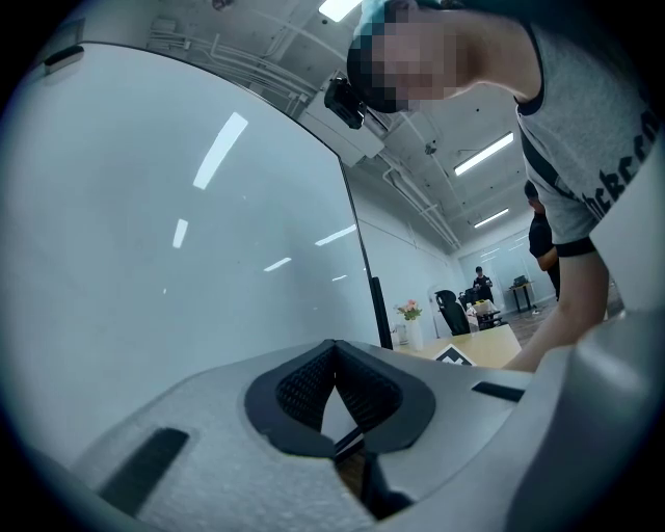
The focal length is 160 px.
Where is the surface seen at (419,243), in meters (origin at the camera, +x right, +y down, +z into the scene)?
(1.763, -0.403, 2.856)

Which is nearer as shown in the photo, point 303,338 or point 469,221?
point 303,338

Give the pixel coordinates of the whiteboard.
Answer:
(177, 228)

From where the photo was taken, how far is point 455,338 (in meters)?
0.923

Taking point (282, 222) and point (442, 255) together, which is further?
point (442, 255)

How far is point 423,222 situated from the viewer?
3.544 metres

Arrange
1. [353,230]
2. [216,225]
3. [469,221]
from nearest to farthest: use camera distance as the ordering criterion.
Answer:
[216,225] → [353,230] → [469,221]

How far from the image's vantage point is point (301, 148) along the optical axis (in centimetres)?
41.9

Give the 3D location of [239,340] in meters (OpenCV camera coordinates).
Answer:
(-0.106, 0.090, 0.160)

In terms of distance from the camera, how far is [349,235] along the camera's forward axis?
1.392ft

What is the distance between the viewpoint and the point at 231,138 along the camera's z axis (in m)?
0.236

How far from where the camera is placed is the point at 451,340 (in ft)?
2.984

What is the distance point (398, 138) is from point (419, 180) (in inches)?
48.22

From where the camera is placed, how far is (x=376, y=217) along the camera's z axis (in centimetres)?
210.5

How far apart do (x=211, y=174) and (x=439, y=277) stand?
377.0cm

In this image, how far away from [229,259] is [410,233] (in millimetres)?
3131

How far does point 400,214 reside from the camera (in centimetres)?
278.7

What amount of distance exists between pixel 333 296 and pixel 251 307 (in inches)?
6.04
